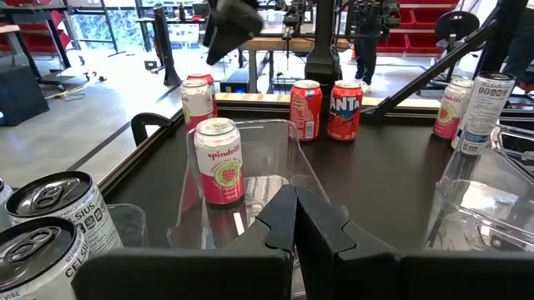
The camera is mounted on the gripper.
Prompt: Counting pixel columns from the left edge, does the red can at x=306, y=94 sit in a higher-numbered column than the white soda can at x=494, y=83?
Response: no

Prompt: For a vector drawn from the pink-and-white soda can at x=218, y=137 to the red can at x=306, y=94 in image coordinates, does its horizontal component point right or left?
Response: right

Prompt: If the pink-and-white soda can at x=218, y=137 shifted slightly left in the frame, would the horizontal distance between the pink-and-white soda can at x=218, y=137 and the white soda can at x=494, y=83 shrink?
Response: no

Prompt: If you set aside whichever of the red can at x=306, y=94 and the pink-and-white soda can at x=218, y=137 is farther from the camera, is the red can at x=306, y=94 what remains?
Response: no

